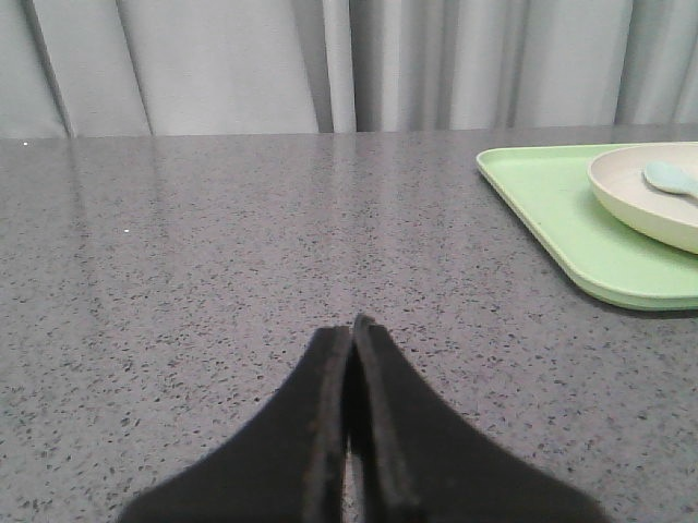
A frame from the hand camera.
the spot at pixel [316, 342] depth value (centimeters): 10.9
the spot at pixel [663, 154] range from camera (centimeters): 43.6
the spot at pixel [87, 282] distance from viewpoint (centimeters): 31.4
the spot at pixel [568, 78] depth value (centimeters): 62.1
